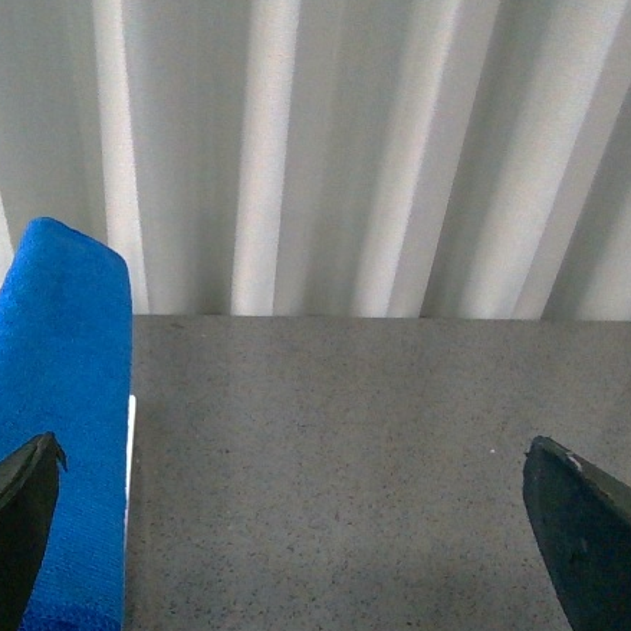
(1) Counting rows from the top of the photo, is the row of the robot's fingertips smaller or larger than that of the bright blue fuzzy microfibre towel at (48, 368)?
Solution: larger
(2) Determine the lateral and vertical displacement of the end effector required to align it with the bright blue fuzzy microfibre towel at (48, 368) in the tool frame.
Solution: 114 mm to the left, 110 mm down
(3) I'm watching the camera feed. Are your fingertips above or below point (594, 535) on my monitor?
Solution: above
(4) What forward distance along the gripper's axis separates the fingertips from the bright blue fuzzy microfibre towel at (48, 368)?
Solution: around 197 mm
